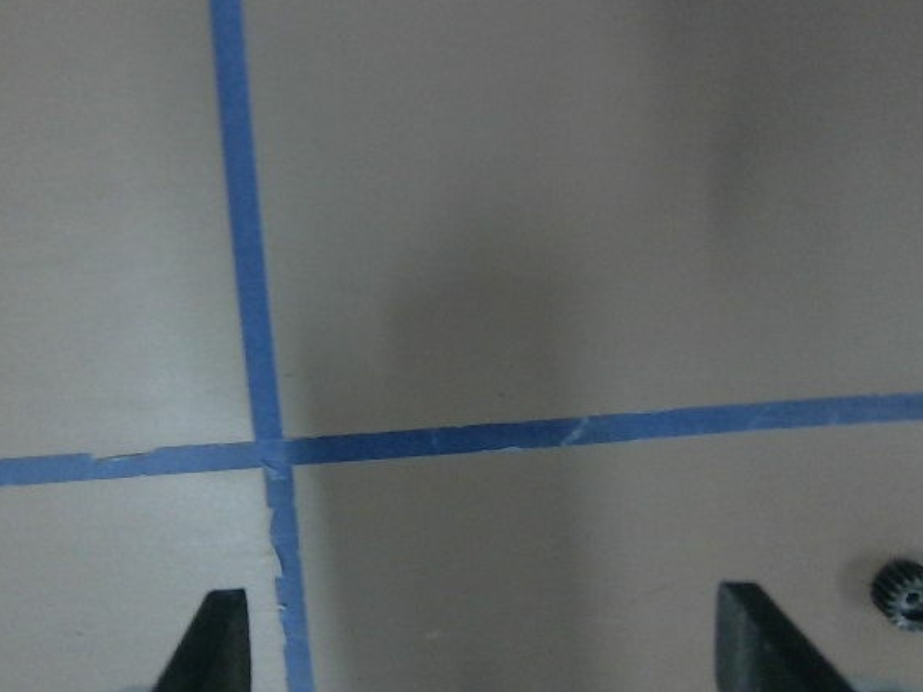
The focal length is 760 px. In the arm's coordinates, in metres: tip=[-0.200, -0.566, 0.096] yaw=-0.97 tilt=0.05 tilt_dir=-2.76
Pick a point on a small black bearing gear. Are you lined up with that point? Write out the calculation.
Small black bearing gear: pixel (905, 592)
Where the gripper would land: (459, 446)
Offset right in the picture ≈ 0.154 m
Offset up in the picture ≈ -0.053 m
Picture right, in the arm's axes = (cos(yaw), sin(yaw)) = (cos(-0.97), sin(-0.97)) = (0.565, -0.825)
Picture up, in the arm's axes = (-sin(yaw), cos(yaw)) = (0.825, 0.565)
Move = offset right · picture right + offset up · picture up = 0.154 · (0.565, -0.825) + (-0.053) · (0.825, 0.565) = (0.043, -0.157) m
New position = tip + move = (-0.200, -0.566) + (0.043, -0.157) = (-0.157, -0.723) m
Length of the move = √(0.043² + (-0.157)²) = 0.163 m
Lined up (within 0.02 m)? 0.163 ≥ 0.02, so no
